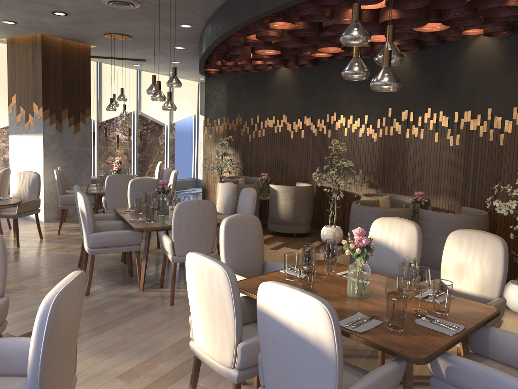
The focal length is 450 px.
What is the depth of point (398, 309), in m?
2.15
